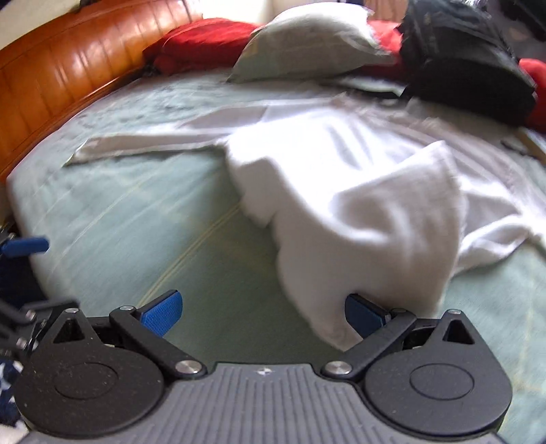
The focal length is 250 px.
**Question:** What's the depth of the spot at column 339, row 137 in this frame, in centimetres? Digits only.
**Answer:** 32.1

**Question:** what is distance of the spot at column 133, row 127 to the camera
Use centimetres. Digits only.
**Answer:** 47.7

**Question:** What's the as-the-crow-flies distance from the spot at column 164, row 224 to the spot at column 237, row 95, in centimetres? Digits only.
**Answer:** 40.9

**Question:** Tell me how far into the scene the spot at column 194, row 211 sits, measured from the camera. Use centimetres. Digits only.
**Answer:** 26.0

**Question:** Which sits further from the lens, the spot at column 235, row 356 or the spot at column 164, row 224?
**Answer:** spot at column 164, row 224

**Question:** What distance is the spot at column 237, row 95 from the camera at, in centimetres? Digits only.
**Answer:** 51.9

